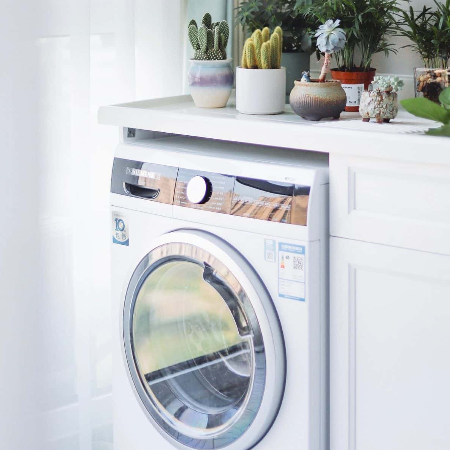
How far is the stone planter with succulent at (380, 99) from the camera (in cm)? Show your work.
Edge pixels: (380, 75), (380, 123)
Real size: about 9.9 cm
Size in the image = 123 - 75 = 48 px
Focal length: about 780 px
Distance = focal length * real size / size in the image = 780 * 9.9 / 48 = 160.9 cm
